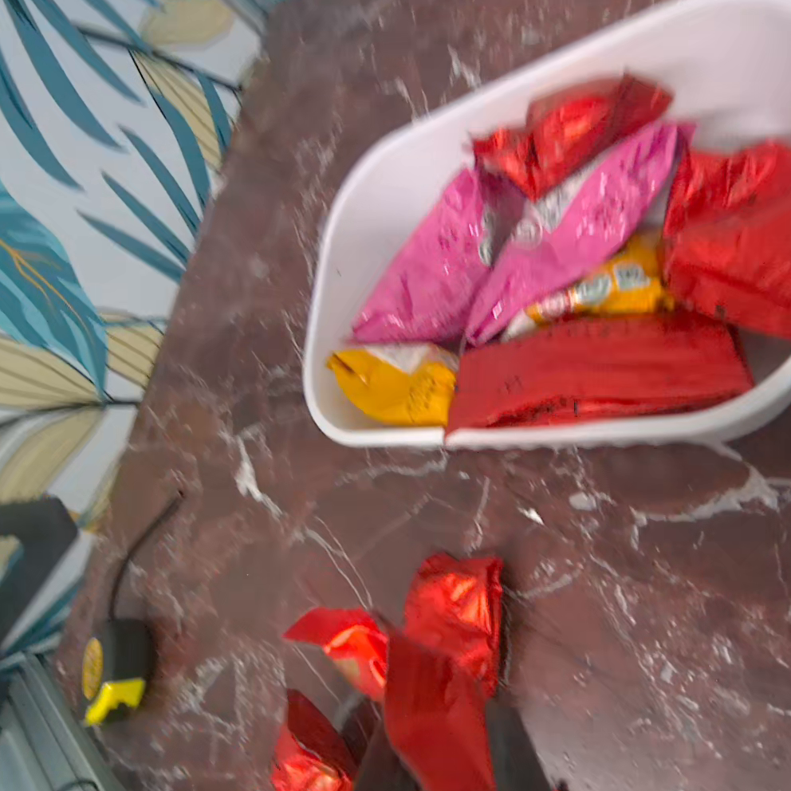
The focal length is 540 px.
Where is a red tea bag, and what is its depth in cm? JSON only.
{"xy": [589, 116], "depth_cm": 21.7}
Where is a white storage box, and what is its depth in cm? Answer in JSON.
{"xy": [738, 45], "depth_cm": 20.9}
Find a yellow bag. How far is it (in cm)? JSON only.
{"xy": [392, 378], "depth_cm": 28.1}
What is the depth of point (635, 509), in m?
0.242
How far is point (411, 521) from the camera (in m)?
0.315
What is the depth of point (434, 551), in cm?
30.0
